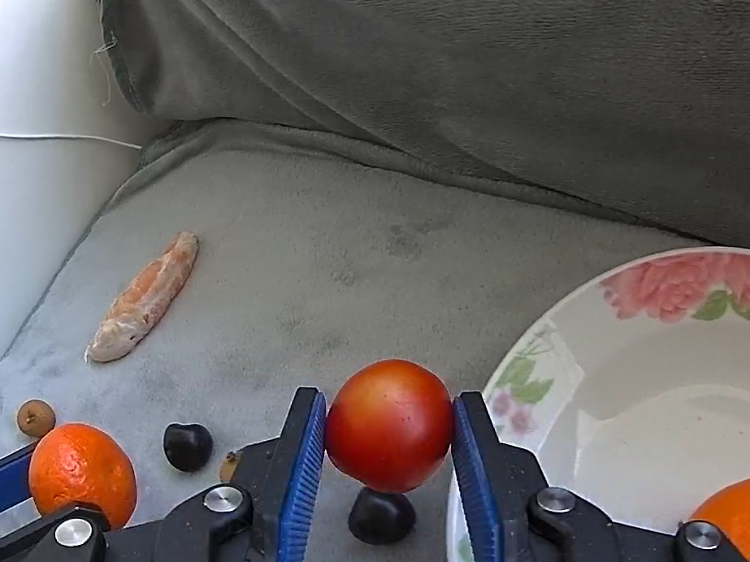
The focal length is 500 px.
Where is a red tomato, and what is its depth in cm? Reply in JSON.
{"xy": [390, 416], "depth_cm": 11.2}
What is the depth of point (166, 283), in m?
0.294
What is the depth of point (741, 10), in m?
0.104
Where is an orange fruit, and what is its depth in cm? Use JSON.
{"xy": [79, 463], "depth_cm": 13.2}
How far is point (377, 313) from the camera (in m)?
0.240
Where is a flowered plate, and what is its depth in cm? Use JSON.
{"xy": [684, 375], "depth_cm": 16.1}
